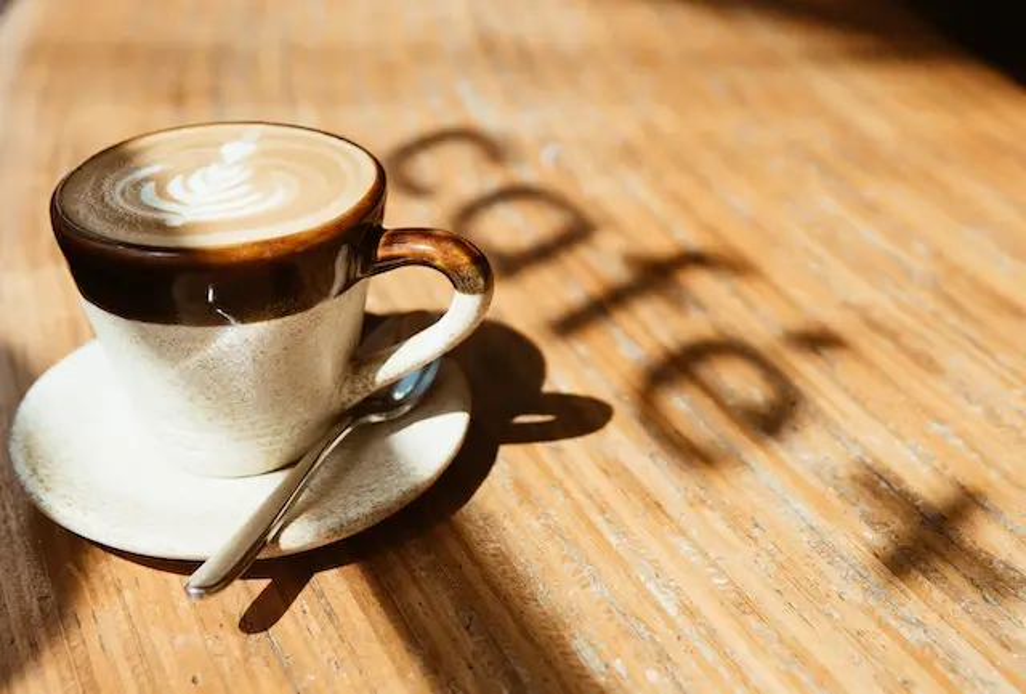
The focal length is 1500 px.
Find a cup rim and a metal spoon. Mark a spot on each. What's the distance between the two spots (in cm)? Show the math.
Cup rim: at (217, 250), depth ≈ 39.2 cm
Metal spoon: at (297, 483), depth ≈ 42.3 cm
Gap across the image ≈ 6.6 cm
Depth gap = 42.3 - 39.2 = 3.1 cm
Total distance = sqrt(gap across the image^2 + depth gap^2) = sqrt(6.6^2 + 3.1^2) = 7.3 cm
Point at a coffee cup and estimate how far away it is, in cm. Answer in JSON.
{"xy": [246, 286], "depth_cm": 39.7}
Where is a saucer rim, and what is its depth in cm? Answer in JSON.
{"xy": [274, 544], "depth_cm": 40.9}
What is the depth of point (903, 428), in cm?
48.4
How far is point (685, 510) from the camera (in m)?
0.450
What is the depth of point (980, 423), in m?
0.487
